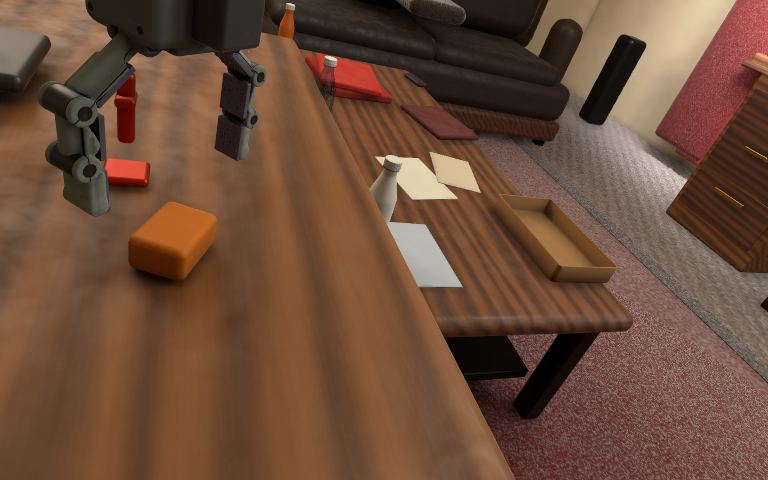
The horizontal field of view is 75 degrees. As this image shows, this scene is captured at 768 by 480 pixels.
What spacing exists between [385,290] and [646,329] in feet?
5.866

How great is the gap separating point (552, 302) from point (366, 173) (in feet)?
1.860

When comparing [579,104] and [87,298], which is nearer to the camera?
[87,298]

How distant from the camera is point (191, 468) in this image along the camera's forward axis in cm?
23.5

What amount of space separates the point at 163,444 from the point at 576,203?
8.770 ft

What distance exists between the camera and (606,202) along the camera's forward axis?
2832mm

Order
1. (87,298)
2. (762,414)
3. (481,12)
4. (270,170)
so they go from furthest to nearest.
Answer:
(481,12) → (762,414) → (270,170) → (87,298)

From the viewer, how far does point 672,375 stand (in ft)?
5.486

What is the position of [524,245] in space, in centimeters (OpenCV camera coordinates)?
(34.2, 1.3, 121.9)

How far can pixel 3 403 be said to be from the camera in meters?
0.235

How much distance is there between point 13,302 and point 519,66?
2.962 metres

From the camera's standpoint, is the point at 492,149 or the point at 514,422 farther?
the point at 492,149

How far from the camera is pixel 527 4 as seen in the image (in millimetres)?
3128

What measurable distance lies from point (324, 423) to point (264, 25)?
7.911 ft

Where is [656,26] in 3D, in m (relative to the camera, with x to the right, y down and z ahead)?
(2.282, -1.788, 4.195)

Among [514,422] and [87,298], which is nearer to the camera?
[87,298]

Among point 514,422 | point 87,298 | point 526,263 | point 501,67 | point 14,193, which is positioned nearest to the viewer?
point 87,298

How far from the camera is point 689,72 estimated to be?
153.77 inches

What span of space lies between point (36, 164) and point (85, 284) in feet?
0.480

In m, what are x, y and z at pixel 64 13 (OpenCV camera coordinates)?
(-0.423, -0.300, 0.663)

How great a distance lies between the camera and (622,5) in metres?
4.528

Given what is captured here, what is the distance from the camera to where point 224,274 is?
1.137 feet

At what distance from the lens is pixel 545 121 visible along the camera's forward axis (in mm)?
3175
